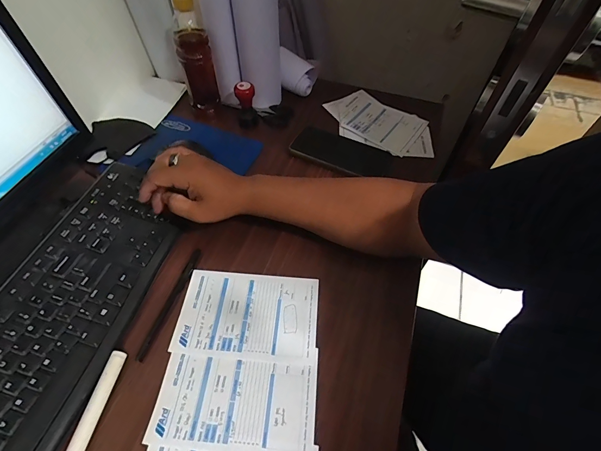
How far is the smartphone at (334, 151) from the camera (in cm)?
55.5
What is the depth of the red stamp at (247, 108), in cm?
57.6
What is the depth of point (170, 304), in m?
0.399
